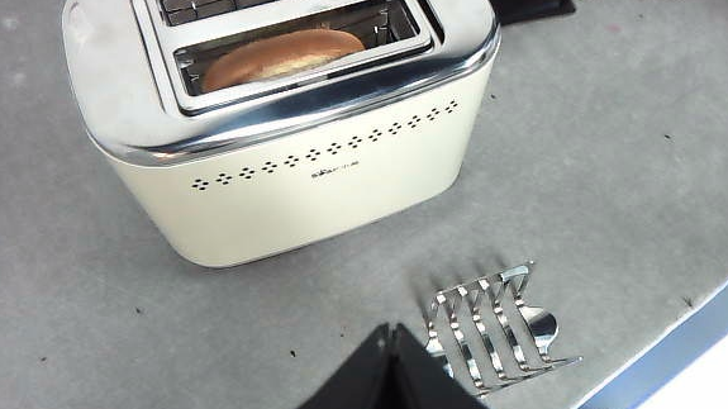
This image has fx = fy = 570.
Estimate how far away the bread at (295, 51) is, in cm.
32.7
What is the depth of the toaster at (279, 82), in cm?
31.9
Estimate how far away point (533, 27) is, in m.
0.588
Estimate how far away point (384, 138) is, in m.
0.353
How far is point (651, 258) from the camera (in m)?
0.485
